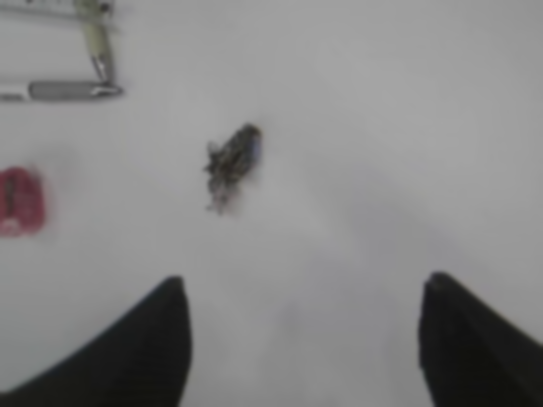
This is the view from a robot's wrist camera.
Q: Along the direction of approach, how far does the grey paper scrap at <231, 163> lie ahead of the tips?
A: ~15.4 cm.
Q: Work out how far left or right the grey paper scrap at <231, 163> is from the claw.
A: Left: 3.8 cm.
